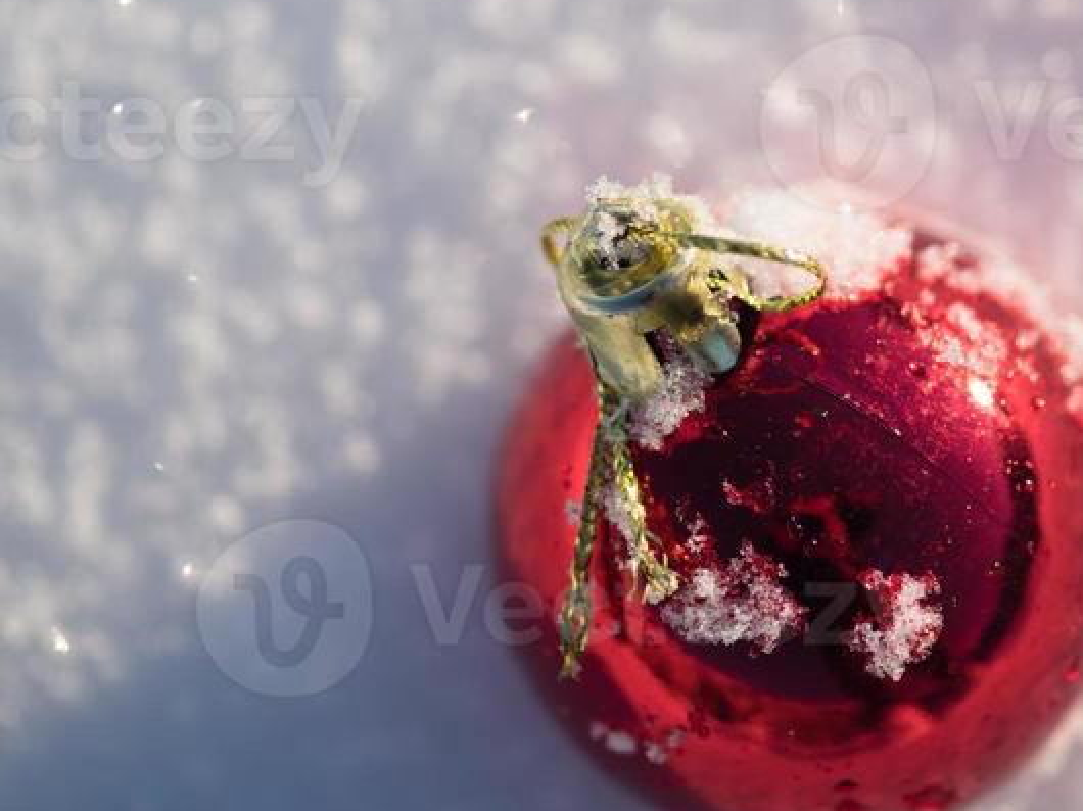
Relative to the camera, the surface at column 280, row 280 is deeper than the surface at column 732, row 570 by 3.7 centimetres.
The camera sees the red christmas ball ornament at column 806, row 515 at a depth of 24.0 centimetres.
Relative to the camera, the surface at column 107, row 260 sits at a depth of 27.7 centimetres.
